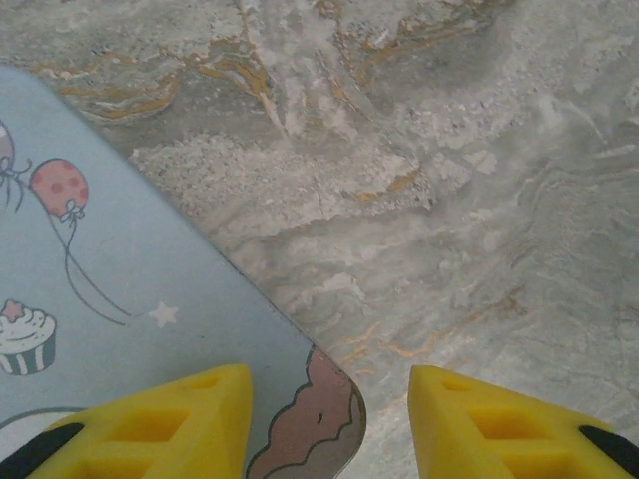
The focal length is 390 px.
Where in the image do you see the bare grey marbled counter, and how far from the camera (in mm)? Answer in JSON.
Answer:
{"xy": [479, 180], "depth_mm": 188}

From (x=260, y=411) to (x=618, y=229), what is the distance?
20.3 cm

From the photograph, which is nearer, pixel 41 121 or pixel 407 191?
pixel 41 121

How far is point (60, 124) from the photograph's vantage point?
0.094 meters

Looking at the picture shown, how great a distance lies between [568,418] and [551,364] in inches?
5.84

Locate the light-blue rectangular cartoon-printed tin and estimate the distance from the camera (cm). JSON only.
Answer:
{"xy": [121, 289], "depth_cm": 9.4}

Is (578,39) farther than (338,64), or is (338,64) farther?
(578,39)

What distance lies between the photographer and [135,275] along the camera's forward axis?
3.72 inches

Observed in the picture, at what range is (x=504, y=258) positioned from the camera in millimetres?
189

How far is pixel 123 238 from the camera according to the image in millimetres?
95

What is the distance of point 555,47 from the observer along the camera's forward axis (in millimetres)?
199

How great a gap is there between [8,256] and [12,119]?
0.033m

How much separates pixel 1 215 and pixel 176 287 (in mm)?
43

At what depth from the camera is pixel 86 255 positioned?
0.093 metres

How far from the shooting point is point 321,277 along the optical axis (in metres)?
0.173

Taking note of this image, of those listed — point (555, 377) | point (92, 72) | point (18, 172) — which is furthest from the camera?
point (555, 377)

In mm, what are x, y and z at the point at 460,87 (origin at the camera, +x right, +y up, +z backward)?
(66, 74, -189)

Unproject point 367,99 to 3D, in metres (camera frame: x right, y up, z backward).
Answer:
(0.020, 0.065, -0.180)

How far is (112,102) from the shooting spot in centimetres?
16.1
